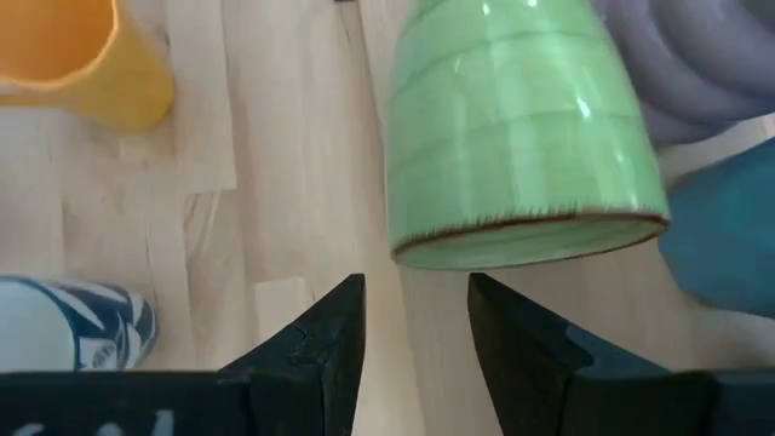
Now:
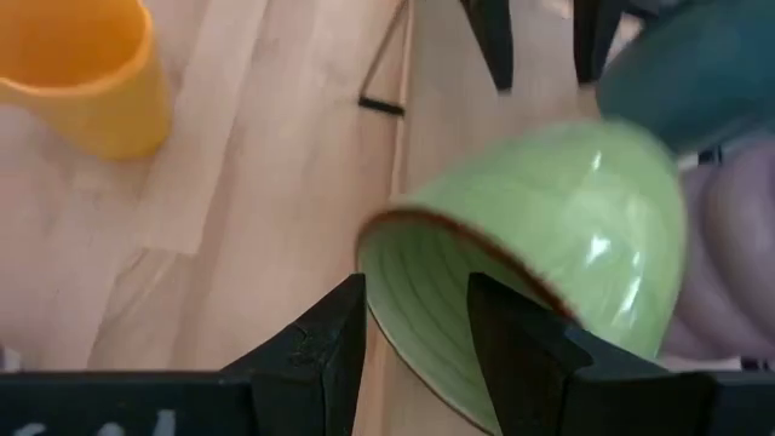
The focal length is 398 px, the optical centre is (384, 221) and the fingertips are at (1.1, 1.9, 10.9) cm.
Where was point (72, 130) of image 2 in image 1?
[97, 111]
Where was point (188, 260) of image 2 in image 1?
[231, 194]
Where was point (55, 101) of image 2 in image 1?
[71, 87]
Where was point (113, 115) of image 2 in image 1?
[121, 86]
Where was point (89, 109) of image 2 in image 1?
[99, 87]
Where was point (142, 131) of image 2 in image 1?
[151, 93]
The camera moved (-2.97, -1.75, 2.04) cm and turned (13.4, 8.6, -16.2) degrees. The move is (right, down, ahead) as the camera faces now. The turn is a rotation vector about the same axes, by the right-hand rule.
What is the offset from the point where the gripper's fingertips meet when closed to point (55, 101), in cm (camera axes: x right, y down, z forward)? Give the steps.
Match in image 1: (71, 87)
Lens distortion: small
With the camera's turn undone = (71, 87) rotated by (-13.4, -8.6, 16.2) degrees = (35, 80)
Shift in y = 80 - 101 = -21 px
Pixels from centre = 80 - 221 = -141 px
Depth = (focal length × move down - pixels from centre × move ahead) / shift = (398 × (-1.75) - (-141) × 2.04) / (-21) = (-696.5 - (-287.64)) / (-21) = -408.86 / (-21) = 19.5 cm
Right of the camera ≈ -16.4 cm
Down from the camera ≈ -6.0 cm
Offset = (right, down, depth) - fingertips = (-16.4, -6.0, 19.5) - (1.1, 1.9, 10.9) = (-17.5, -7.9, 8.6) cm
Between the fingers? no
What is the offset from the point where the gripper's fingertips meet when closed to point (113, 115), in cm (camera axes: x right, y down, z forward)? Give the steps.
Match in image 1: (121, 86)
Lens distortion: small
With the camera's turn undone = (121, 86) rotated by (-13.4, -8.6, 16.2) degrees = (89, 97)
Shift in x = 89 - 113 = -24 px
Pixels from centre = 89 - 384 = -295 px
Depth = (focal length × move right - pixels from centre × move ahead) / shift = (398 × (-2.97) - (-295) × 2.04) / (-24) = (-1182.06 - (-601.8)) / (-24) = -580.26 / (-24) = 24.2 cm
Right of the camera ≈ -16.7 cm
Down from the camera ≈ -6.5 cm
Offset = (right, down, depth) - fingertips = (-16.7, -6.5, 24.2) - (1.1, 1.9, 10.9) = (-17.8, -8.4, 13.3) cm
Between the fingers? no
